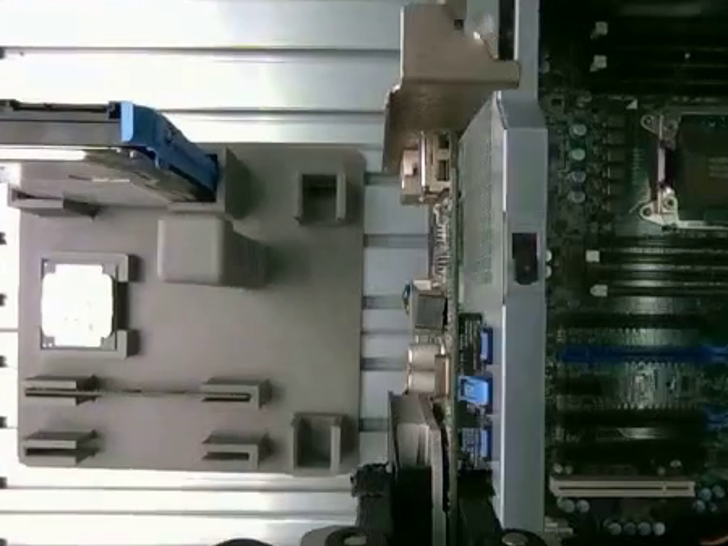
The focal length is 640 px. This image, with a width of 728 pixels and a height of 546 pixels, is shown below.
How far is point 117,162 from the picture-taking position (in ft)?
0.890

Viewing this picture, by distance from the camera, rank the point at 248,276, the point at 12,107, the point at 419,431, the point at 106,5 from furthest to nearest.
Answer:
the point at 106,5 > the point at 248,276 > the point at 12,107 > the point at 419,431

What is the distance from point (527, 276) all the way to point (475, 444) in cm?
8.1

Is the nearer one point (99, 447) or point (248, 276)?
point (248, 276)

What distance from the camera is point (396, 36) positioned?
41.0cm

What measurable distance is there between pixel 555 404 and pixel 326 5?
28.8 cm

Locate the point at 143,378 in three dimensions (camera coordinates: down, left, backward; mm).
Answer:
(66, 137, -400)

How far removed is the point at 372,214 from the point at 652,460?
231 millimetres

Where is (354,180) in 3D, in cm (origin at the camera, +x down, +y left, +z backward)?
(-5.7, 0.6, -40.4)

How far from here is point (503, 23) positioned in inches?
10.17

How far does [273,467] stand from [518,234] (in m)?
0.232

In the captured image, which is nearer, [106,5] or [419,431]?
[419,431]

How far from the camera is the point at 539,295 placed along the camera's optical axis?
0.239 meters

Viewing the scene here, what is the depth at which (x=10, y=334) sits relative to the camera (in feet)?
1.354

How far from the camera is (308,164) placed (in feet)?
1.331

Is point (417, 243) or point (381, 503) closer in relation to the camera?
point (381, 503)

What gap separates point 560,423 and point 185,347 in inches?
9.29

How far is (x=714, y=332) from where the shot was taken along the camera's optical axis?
381 millimetres

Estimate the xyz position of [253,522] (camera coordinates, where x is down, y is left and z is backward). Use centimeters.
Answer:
(15.9, 7.0, -40.1)

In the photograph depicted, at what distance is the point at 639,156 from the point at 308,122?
0.674ft

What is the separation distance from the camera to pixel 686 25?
388 millimetres

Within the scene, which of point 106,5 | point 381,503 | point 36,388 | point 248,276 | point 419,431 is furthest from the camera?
point 106,5

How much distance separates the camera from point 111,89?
0.418 metres
